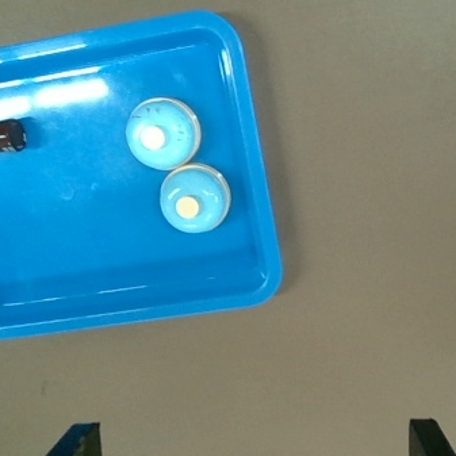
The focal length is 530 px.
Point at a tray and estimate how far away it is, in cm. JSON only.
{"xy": [48, 237], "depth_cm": 51.7}
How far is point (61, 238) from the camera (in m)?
0.517
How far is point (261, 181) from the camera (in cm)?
46.4
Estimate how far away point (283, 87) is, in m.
0.466
